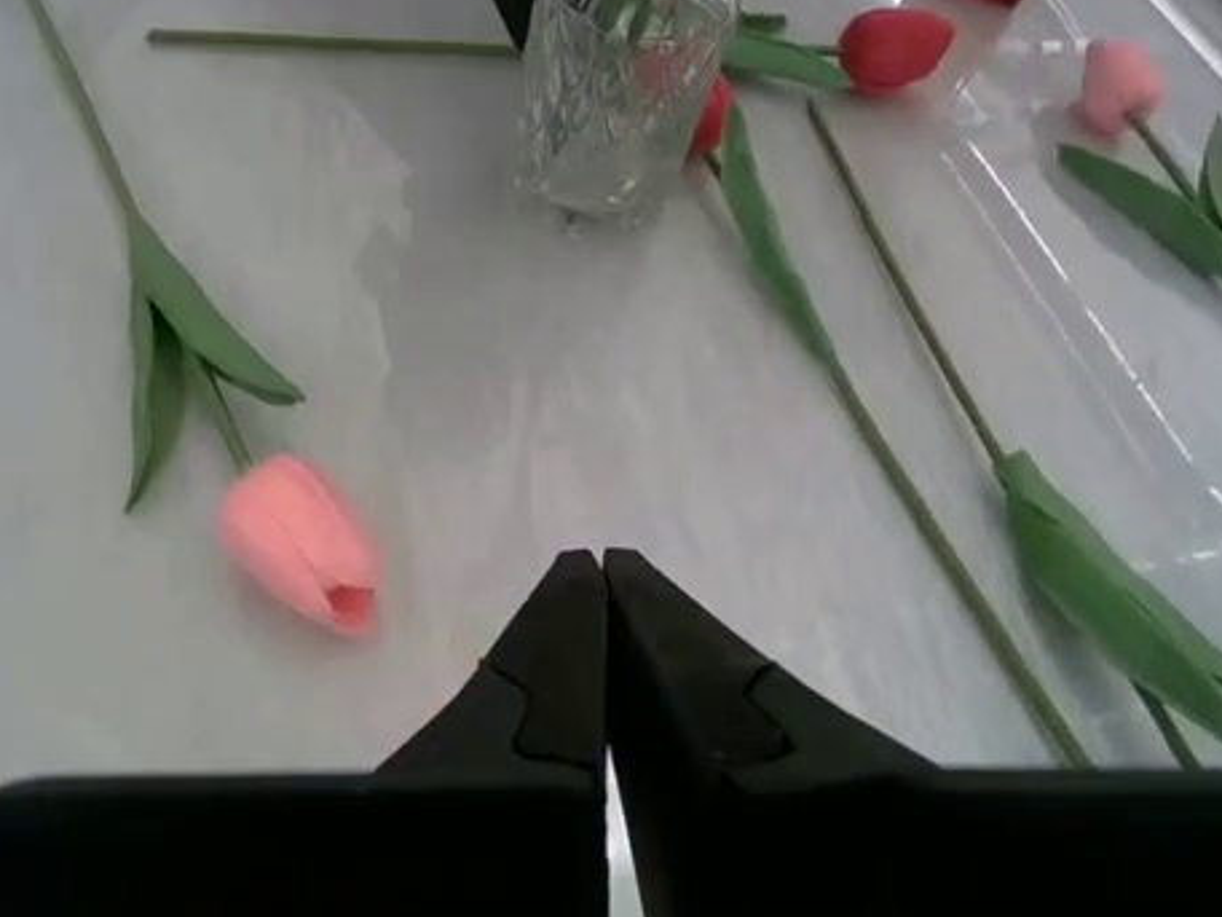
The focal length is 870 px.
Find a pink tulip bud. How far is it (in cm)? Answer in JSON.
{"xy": [296, 540], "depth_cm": 21.5}
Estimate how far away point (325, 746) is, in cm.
21.6
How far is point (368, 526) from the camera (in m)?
0.249
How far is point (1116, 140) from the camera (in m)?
0.411
